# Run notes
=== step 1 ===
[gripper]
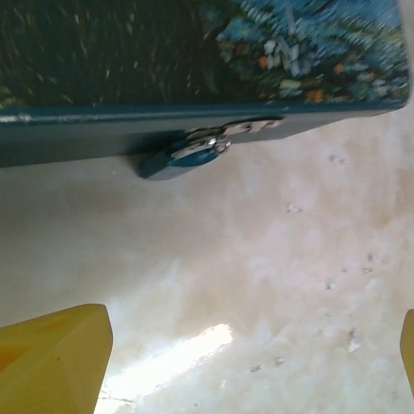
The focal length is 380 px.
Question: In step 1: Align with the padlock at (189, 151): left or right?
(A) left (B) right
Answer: A

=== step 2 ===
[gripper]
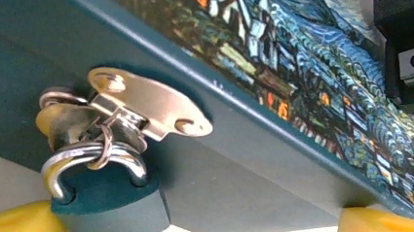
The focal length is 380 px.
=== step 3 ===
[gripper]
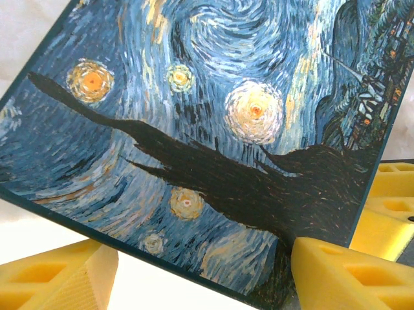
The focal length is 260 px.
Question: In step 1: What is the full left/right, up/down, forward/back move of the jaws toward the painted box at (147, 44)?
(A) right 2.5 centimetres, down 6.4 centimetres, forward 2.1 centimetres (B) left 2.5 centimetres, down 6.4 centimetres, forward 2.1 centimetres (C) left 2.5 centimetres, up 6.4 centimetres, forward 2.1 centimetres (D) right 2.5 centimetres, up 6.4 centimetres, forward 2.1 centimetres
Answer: C

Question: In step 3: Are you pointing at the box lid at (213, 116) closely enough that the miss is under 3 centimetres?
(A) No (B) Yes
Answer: A

